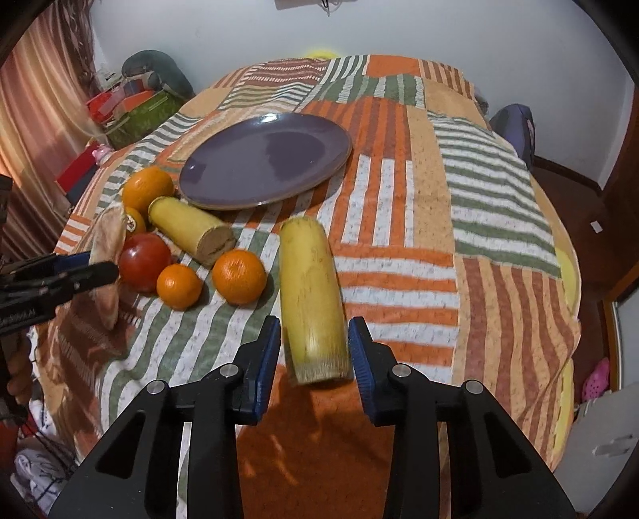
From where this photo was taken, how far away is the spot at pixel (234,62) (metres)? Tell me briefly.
The spot at pixel (234,62) sits about 1.042 m away.
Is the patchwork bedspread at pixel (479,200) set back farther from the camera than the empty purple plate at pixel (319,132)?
no
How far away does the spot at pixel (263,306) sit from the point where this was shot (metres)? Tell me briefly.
Around 0.165 m.
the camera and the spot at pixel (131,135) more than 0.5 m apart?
yes
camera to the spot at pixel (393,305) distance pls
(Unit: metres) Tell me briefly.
0.148 m from the camera.
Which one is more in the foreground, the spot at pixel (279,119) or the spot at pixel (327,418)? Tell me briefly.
The spot at pixel (327,418), I think.
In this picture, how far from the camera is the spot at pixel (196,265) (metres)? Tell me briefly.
Roughly 0.187 m.
